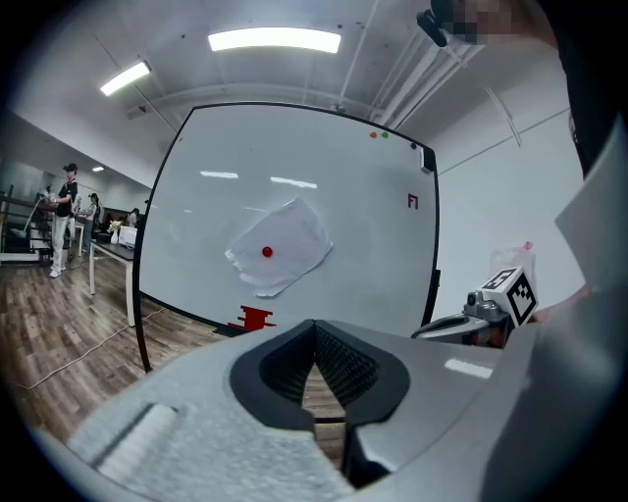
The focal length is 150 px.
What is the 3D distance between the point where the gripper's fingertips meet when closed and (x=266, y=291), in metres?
0.372

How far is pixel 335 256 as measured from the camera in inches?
18.38

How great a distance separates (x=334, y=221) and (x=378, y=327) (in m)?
0.411

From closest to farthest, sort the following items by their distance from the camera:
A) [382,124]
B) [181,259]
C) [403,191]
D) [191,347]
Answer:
[181,259] < [403,191] < [191,347] < [382,124]

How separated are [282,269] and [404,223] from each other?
468mm

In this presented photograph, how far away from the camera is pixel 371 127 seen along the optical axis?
1.663ft

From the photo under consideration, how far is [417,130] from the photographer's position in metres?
1.319

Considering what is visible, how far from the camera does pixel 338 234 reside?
18.54 inches

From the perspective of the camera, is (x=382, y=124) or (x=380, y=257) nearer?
(x=380, y=257)

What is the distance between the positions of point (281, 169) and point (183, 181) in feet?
1.281

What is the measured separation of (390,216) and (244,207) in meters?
0.502

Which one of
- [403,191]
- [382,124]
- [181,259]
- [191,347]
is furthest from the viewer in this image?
[382,124]

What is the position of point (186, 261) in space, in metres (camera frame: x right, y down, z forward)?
(-0.442, 0.042, 0.422)

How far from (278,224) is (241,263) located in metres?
0.166

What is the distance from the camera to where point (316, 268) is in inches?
18.10

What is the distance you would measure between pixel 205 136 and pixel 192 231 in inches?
15.97

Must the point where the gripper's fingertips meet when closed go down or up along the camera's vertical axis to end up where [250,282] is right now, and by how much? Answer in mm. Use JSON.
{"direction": "down", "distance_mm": 50}

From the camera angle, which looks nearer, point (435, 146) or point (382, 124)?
point (435, 146)

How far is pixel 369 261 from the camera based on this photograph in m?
0.478

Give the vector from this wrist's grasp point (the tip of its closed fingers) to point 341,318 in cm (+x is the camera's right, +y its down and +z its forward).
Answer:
(8.5, 17.6, 35.2)

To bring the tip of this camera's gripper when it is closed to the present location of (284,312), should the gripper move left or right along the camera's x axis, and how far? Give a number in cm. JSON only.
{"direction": "left", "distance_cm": 10.3}

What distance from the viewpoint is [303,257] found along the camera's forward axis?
1.476 ft

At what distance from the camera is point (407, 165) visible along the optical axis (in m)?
0.515

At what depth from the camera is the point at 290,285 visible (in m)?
0.451

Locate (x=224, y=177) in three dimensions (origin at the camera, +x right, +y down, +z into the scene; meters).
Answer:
(-0.315, -0.251, 0.444)

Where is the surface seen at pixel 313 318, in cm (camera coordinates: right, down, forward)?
(-0.2, 22.3, 45.3)
